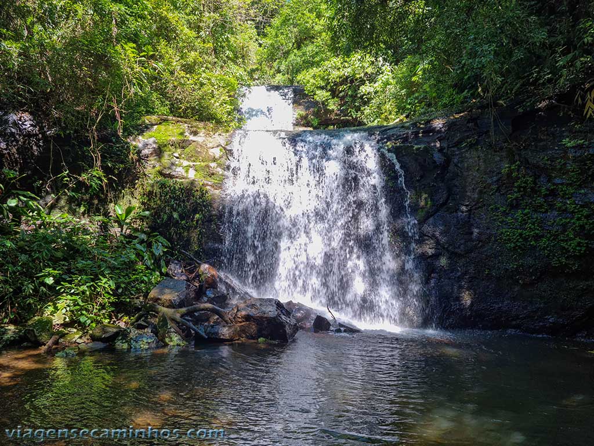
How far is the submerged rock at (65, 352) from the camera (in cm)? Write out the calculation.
Endpoints: (56, 352), (78, 352)
Actual span ≈ 29.9 cm
Span in the image = 78 − 56 = 22 px
Focal length ≈ 380 px
Depth = focal length × actual span / span in the image = 380 × 29.9 / 22 = 516.5 cm
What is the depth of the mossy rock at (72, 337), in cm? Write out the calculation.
Endpoints: (63, 341), (82, 332)
Actual span ≈ 32.2 cm
Span in the image = √((82 − 63)² + (341 − 332)²) = 21 px
Depth = focal length × actual span / span in the image = 380 × 32.2 / 21 = 582.7 cm
